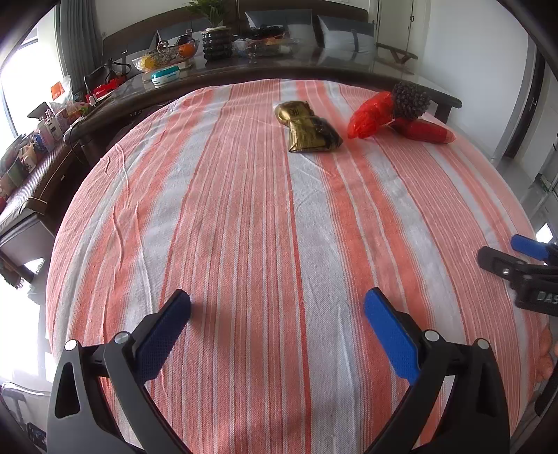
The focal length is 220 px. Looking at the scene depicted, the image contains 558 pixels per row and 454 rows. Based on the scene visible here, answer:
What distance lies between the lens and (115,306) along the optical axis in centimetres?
10.6

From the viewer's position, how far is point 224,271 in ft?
0.408

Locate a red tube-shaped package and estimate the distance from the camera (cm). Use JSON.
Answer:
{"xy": [427, 131], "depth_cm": 22.5}

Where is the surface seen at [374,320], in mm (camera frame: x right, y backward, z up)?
(49, -96, -44)

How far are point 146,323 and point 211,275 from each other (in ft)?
0.177

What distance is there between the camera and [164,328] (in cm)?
7.8

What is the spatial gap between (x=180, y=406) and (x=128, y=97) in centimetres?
60.6

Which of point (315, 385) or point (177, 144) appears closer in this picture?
point (315, 385)

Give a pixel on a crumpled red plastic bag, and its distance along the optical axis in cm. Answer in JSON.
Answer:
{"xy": [370, 115], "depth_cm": 19.8}

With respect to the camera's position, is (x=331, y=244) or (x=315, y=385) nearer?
(x=315, y=385)

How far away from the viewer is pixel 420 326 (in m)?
0.101

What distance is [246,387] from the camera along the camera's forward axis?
0.284 ft

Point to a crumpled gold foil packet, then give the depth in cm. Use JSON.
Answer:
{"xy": [309, 128], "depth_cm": 19.1}

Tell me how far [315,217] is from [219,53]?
2.429ft

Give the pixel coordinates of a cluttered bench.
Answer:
[31, 168]

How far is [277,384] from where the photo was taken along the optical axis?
8.7 centimetres

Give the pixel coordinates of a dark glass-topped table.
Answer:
(314, 63)

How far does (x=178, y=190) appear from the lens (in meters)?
0.167

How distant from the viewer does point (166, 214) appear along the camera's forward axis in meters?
0.152

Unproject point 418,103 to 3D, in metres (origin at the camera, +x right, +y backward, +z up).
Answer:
(0.161, -0.173, 0.150)

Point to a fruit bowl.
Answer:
[164,58]

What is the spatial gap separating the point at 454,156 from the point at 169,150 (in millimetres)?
391

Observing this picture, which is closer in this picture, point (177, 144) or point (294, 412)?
point (294, 412)
